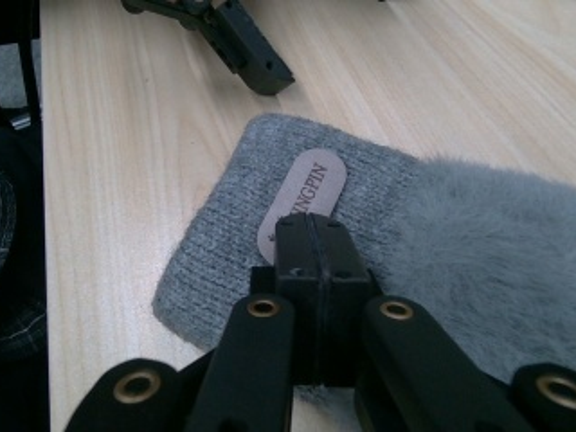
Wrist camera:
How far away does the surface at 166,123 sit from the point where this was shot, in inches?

7.1 in from the camera.

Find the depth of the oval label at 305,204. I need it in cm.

12.9 cm from the camera.

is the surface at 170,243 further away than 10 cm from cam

Yes

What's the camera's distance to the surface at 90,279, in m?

0.148 m from the camera.

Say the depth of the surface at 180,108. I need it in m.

Around 0.184 m.

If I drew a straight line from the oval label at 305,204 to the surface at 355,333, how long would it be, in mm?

Best guess: 59 mm.

